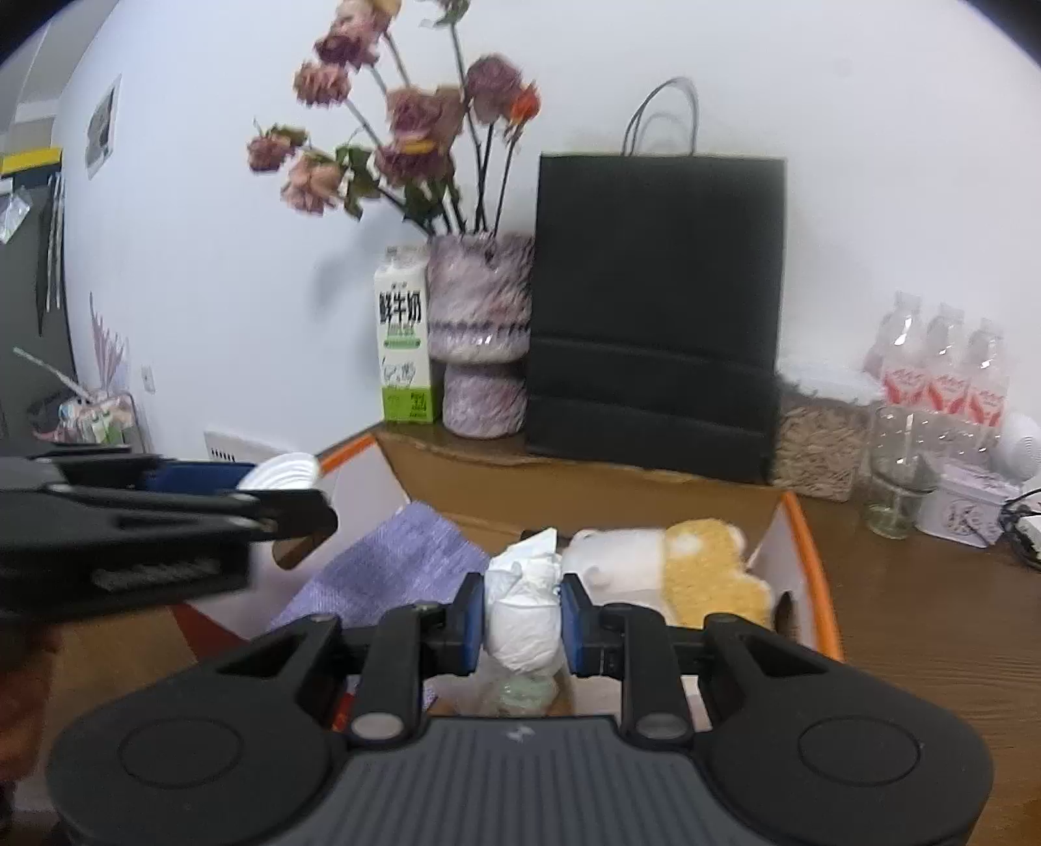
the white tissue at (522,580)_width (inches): 0.7
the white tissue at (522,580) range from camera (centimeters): 12.3
